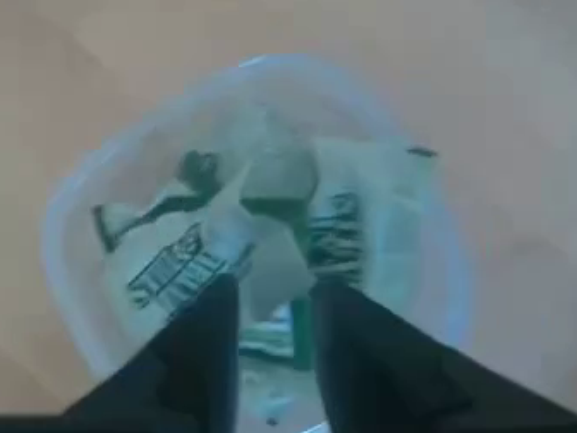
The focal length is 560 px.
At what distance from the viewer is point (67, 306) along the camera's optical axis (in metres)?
0.16

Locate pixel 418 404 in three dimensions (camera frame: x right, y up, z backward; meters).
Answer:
(0.014, -0.020, -0.063)

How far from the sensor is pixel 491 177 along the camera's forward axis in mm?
180

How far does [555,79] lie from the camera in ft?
0.59

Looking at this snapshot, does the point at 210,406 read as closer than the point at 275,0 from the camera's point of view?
Yes

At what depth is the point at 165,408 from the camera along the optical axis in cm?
5.6

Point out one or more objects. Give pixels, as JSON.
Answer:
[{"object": "bin", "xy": [416, 274]}]

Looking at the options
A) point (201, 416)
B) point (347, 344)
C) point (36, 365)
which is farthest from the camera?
point (36, 365)

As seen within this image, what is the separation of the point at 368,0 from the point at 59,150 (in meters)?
0.11

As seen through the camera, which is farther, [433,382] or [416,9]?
[416,9]

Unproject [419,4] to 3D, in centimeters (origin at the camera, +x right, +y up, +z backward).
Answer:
(3.9, 6.5, -17.6)

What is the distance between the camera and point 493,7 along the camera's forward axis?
17.8 centimetres

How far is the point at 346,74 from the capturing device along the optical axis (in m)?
0.17

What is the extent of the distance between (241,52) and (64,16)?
0.06 meters

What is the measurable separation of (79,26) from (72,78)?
16 mm

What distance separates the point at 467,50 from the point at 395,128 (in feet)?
0.10

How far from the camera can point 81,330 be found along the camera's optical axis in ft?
0.53

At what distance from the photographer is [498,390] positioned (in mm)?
67
